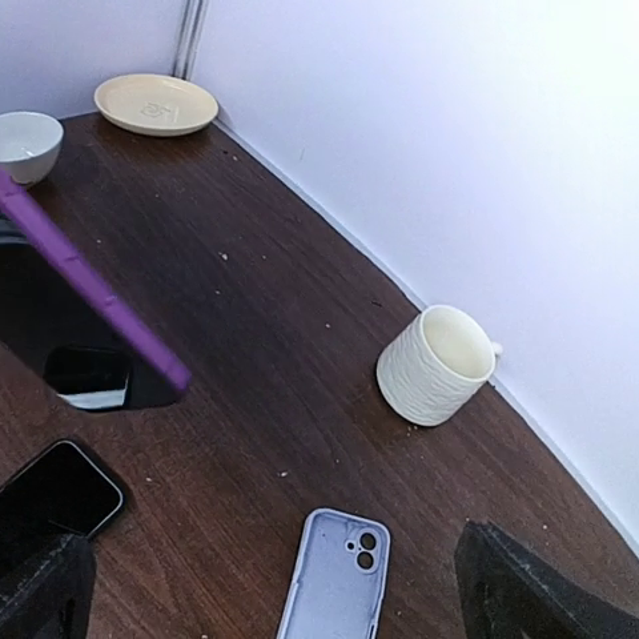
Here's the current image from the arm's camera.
If someone accidentally deleted half the image and the purple-cased phone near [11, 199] survived, which half went, right or left?
Options: left | right
=> right
Would shoving the purple-cased phone leftward bring it closer to the middle of the picture?
Options: yes | no
=> no
